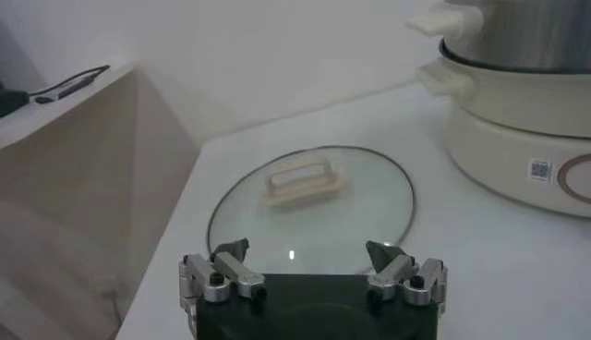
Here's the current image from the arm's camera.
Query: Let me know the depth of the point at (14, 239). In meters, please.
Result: It's roughly 0.858 m from the lens.
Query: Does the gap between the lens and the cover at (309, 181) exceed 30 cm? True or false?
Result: true
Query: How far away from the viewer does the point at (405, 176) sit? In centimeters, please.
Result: Roughly 40.9 cm.
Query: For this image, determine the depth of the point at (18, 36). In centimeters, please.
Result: I'd estimate 58.5 cm.
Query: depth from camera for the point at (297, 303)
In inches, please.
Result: The camera is 5.6 in from the point at (297, 303).
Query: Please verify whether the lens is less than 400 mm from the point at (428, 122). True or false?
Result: false
